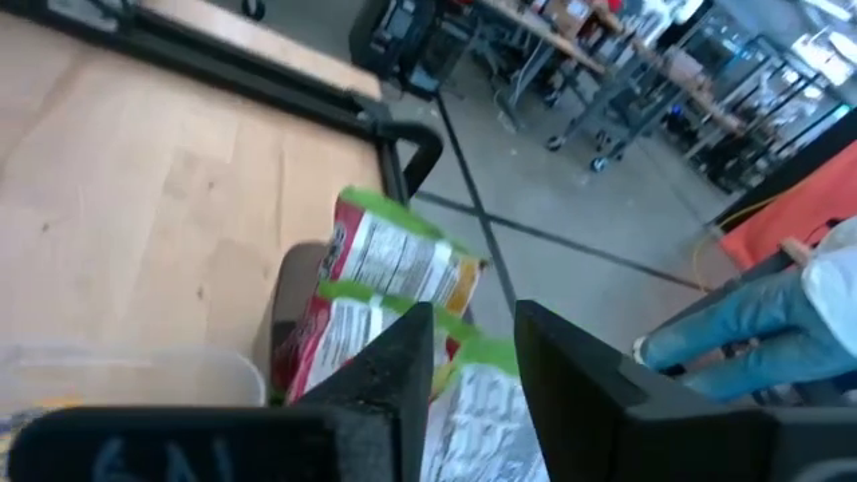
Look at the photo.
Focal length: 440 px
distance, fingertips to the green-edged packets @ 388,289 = 6.8 inches
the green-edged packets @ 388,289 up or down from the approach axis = down
